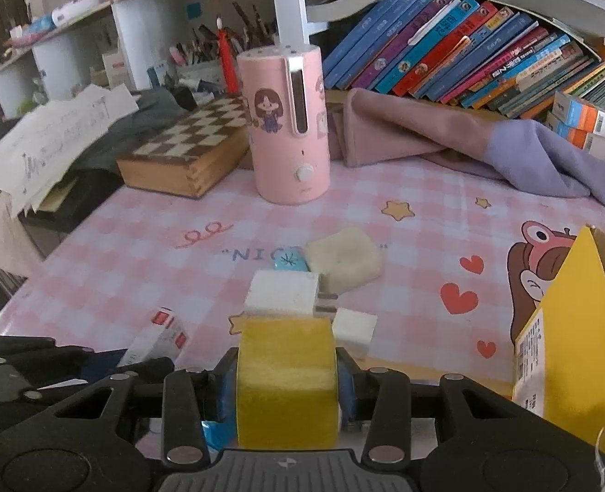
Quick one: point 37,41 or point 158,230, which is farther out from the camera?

point 37,41

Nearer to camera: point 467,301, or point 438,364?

point 438,364

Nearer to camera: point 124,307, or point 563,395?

point 563,395

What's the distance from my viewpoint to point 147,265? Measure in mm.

324

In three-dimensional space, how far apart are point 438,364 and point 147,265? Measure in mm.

284

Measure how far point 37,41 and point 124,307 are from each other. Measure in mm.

942

